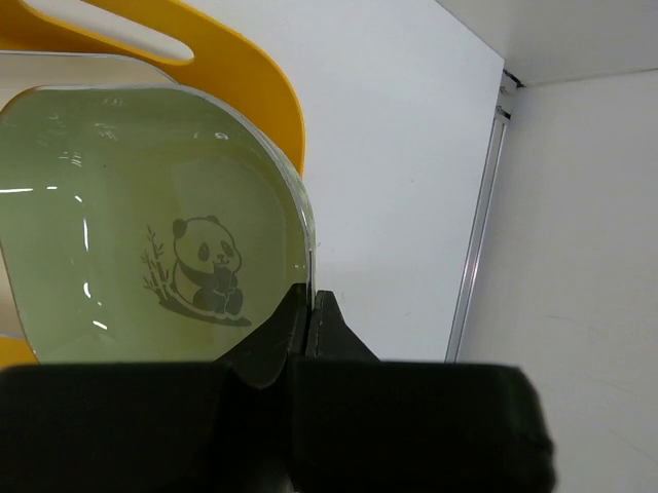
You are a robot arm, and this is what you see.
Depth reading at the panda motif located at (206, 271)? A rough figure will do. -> About 7 inches.
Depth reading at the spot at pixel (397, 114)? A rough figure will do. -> About 18 inches.
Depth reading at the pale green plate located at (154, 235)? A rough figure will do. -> About 7 inches.
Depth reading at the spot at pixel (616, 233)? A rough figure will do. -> About 21 inches.
